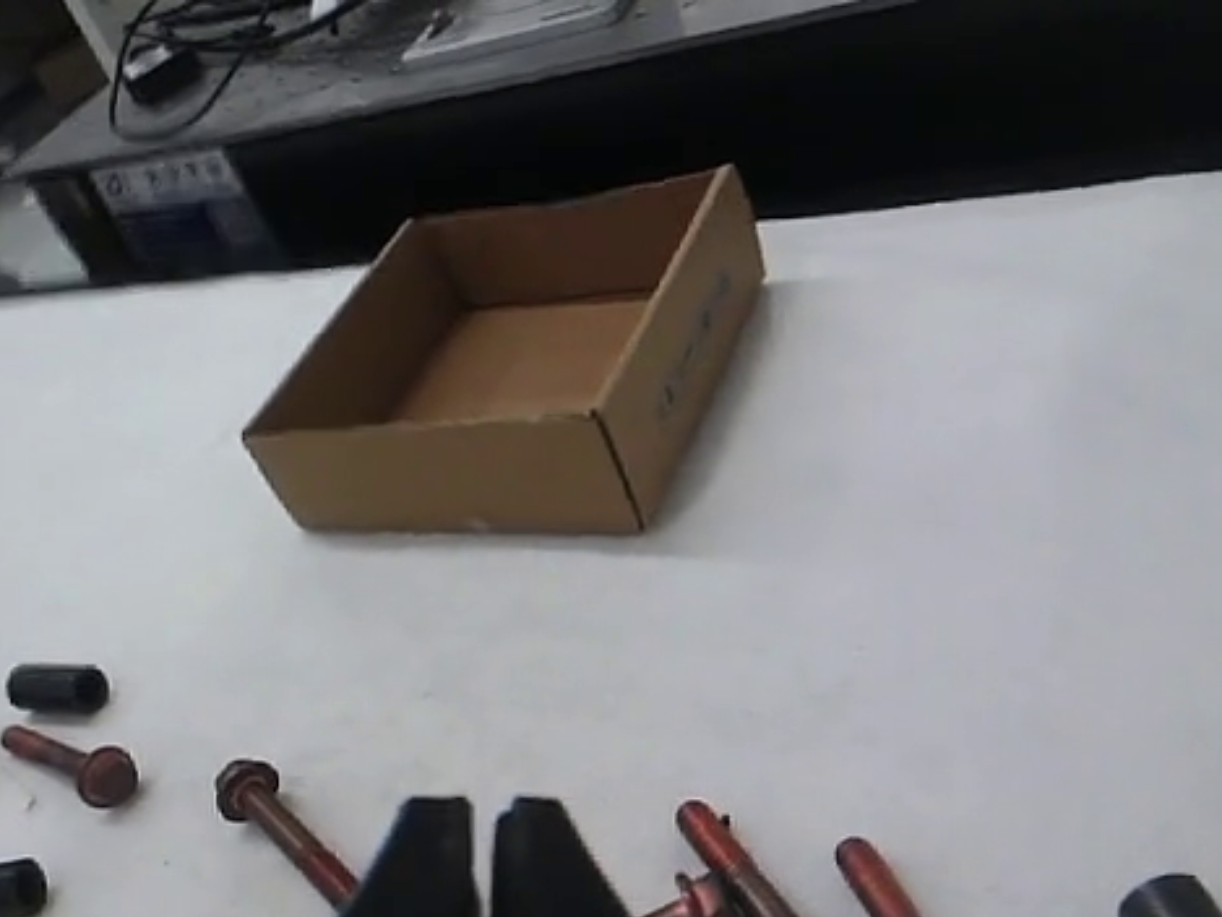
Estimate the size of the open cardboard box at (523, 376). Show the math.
Physical size ~ 18.6 cm
Opposite edges: (248, 423), (742, 339)
Apparent size = sqrt((742 - 248)**2 + (423 - 339)**2) = 501 px
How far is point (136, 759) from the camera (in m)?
0.433
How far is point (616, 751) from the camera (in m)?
0.359
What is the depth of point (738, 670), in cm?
36.5
